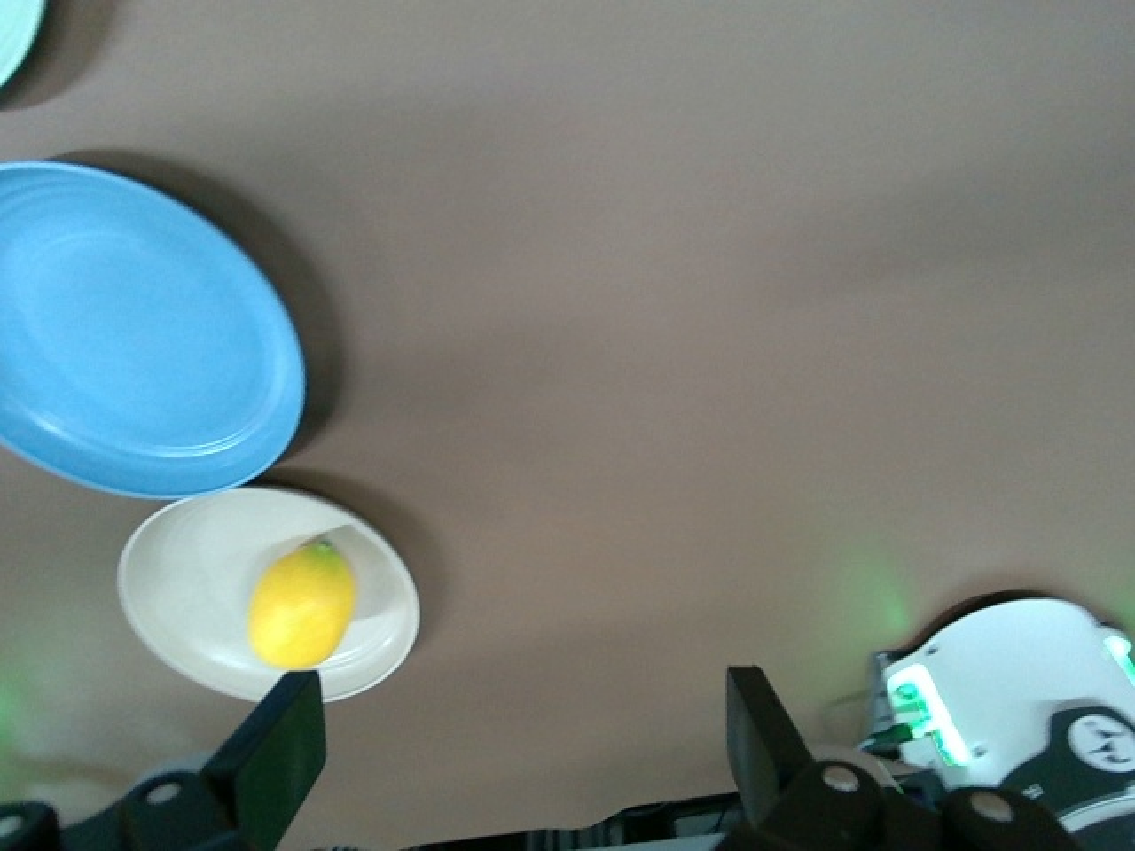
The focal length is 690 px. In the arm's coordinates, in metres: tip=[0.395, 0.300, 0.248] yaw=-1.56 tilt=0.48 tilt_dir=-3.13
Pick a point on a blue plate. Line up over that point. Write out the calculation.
Blue plate: at (151, 359)
Spot straight below the gripper: (545, 280)
Error right in the picture ≈ -0.220 m
Error up in the picture ≈ -0.039 m
Picture right, in the arm's axes = (cos(yaw), sin(yaw)) = (cos(-1.56), sin(-1.56)) = (0.011, -1.000)
Picture up, in the arm's axes = (-sin(yaw), cos(yaw)) = (1.000, 0.011)
Move = error right * picture right + error up * picture up = -0.220 * (0.011, -1.000) + (-0.039) * (1.000, 0.011) = (-0.041, 0.220) m
New position = tip + move = (0.395, 0.300) + (-0.041, 0.220) = (0.354, 0.520) m
Distance to move = sqrt((-0.041)^2 + 0.220^2) = 0.224 m
Already lined up (within 0.02 m)? 0.224 >= 0.02, so no
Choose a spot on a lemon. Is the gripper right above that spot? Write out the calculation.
Lemon: at (302, 607)
Spot straight below the gripper: (545, 280)
Error right in the picture ≈ -0.157 m
Error up in the picture ≈ -0.194 m
Picture right, in the arm's axes = (cos(yaw), sin(yaw)) = (cos(-1.56), sin(-1.56)) = (0.011, -1.000)
Picture up, in the arm's axes = (-sin(yaw), cos(yaw)) = (1.000, 0.011)
Move = error right * picture right + error up * picture up = -0.157 * (0.011, -1.000) + (-0.194) * (1.000, 0.011) = (-0.196, 0.155) m
New position = tip + move = (0.395, 0.300) + (-0.196, 0.155) = (0.199, 0.455) m
Distance to move = sqrt((-0.196)^2 + 0.155^2) = 0.250 m
Lined up (within 0.02 m)? 0.250 >= 0.02, so no
